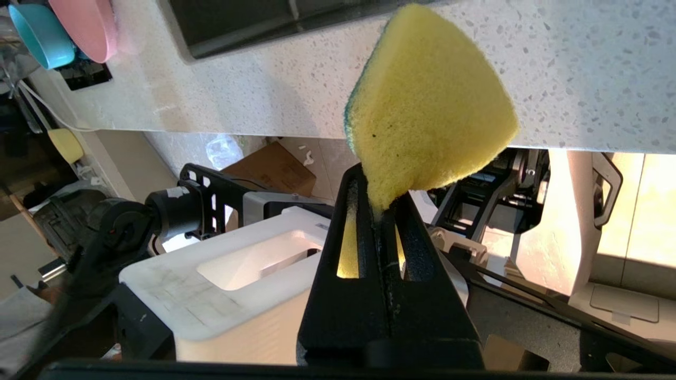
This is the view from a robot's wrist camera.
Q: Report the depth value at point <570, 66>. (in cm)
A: 19 cm.
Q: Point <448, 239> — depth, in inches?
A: 22 in.
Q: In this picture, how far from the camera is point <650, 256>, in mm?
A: 996 mm.
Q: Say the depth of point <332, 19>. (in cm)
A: 28 cm.
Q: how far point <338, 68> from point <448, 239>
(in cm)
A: 36 cm.
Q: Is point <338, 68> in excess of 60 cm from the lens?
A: No.
